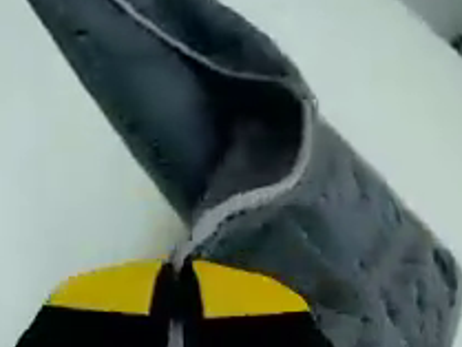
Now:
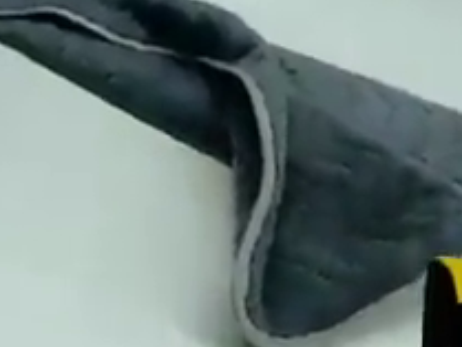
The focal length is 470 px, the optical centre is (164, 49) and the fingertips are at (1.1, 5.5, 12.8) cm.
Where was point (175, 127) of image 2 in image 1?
[122, 117]
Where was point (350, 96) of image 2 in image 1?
[329, 163]
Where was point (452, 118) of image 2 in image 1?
[417, 233]
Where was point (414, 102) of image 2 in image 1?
[388, 199]
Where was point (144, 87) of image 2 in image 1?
[113, 59]
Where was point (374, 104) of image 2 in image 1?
[348, 183]
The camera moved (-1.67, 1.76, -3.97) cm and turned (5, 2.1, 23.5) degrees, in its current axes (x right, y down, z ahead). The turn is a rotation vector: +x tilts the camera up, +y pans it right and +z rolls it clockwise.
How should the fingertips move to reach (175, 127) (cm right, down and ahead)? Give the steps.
In image 1: (122, 117)
Lens distortion: small
Corrected for the turn = (122, 117) rotated by (-5, -2.1, -23.5) degrees = (144, 174)
Parallax in y = 174 − 127 = 47 px
Pixels from centre = 174 − 49 = 125 px
Depth = (focal length × move down − pixels from centre × move ahead) ÷ parallax = (470 × 1.76 − 125 × (-3.97)) ÷ 47 = (827.2 − (-496.25)) ÷ 47 = 1323.45 ÷ 47 = 28.2 cm
Right of the camera = (x − centre x) × depth ÷ focal length = (175 − 164) × 28.2 ÷ 470 = 0.7 cm
Down from the camera = (y − centre y) × depth ÷ focal length = (127 − 49) × 28.2 ÷ 470 = 4.7 cm
Offset = (right, down, depth) − fingertips = (0.7, 4.7, 28.2) − (1.1, 5.5, 12.8) = (-0.4, -0.8, 15.4) cm
Between the fingers? no
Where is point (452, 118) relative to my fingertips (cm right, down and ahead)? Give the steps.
In image 1: (417, 233)
Lens distortion: noticeable, but triangulation still works here
Corrected for the turn = (417, 233) rotated by (-5, -2.1, -23.5) degrees = (463, 161)
Parallax in y = 161 − 118 = 43 px
Pixels from centre = 161 − 49 = 112 px
Depth = (focal length × move down − pixels from centre × move ahead) ÷ parallax = (470 × 1.76 − 112 × (-3.97)) ÷ 43 = (827.2 − (-444.64)) ÷ 43 = 1271.84 ÷ 43 = 29.6 cm
Right of the camera ≈ 21.1 cm
Down from the camera ≈ 5.0 cm
Offset = (right, down, depth) − fingertips = (21.1, 5.0, 29.6) − (1.1, 5.5, 12.8) = (20.0, -0.5, 16.8) cm
Between the fingers? no
